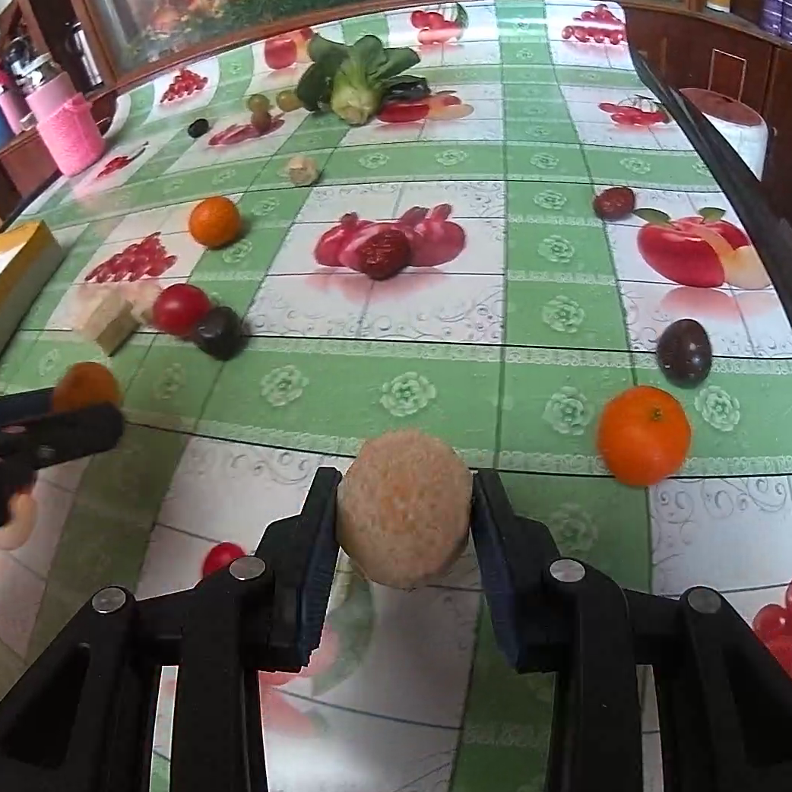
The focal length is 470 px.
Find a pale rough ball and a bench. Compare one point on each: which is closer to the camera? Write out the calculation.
Pale rough ball: at (406, 518), depth ≈ 10.3 cm
Bench: at (482, 324), depth ≈ 21.3 cm
Depths: 10.3 < 21.3
Closer to the camera: pale rough ball
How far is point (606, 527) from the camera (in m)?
0.146
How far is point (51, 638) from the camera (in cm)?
13.9
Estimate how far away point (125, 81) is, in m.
1.136
